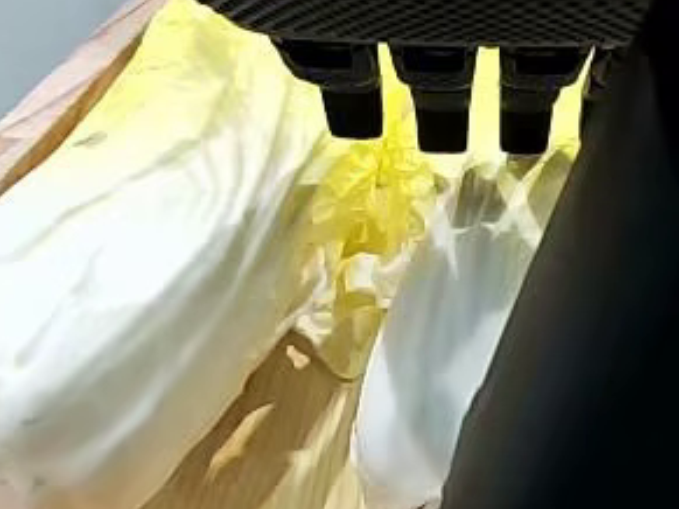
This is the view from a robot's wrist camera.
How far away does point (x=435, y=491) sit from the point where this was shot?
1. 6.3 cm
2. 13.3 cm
2
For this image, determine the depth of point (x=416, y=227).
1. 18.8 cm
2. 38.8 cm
1
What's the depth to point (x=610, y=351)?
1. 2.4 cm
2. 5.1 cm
2
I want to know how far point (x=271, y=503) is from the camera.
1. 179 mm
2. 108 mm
1
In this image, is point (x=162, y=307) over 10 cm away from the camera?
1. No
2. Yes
2
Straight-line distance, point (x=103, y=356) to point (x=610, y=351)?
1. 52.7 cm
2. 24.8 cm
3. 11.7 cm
3
